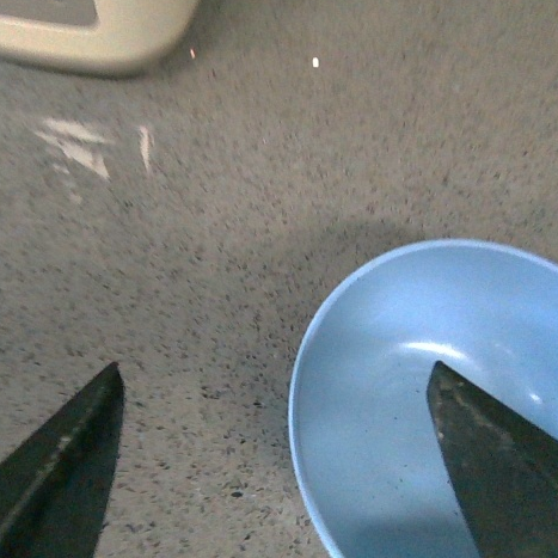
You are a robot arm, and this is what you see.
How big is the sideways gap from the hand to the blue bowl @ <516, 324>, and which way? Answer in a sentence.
To line the gripper up with the blue bowl @ <516, 324>, it needs to move 4.3 inches to the right.

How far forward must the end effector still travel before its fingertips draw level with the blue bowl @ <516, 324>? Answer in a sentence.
The along-axis distance from the fingertips to the blue bowl @ <516, 324> works out to 3.1 inches.

